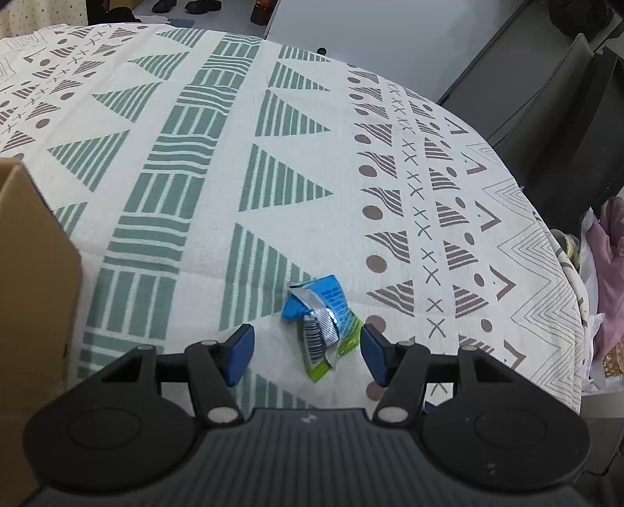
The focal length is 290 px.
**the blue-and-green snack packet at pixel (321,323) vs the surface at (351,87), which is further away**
the surface at (351,87)

